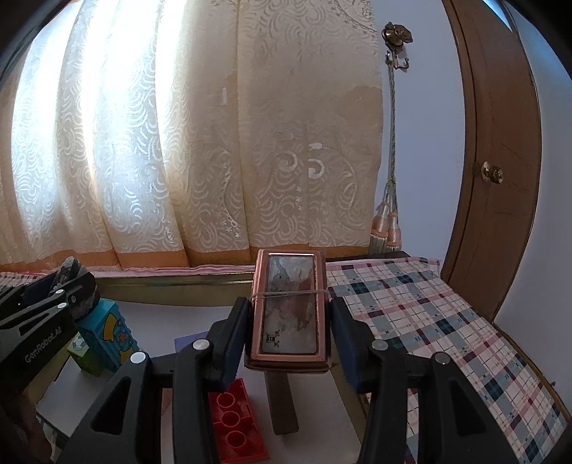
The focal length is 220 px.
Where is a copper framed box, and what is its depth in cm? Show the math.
Pixel: (290, 326)
Opposite edges: (251, 309), (326, 312)
Apparent size = √((326 − 251)² + (312 − 309)²) = 75 px
Real size ≈ 3.9 cm
Depth = focal length × real size / apparent size = 220 × 3.9 / 75 = 11.4 cm
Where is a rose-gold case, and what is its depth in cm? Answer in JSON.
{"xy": [257, 359], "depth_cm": 9.3}
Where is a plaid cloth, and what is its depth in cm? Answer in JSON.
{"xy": [402, 298], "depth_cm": 26.7}
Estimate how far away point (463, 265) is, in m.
0.555
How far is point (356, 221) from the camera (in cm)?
35.2
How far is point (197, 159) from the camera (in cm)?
26.7
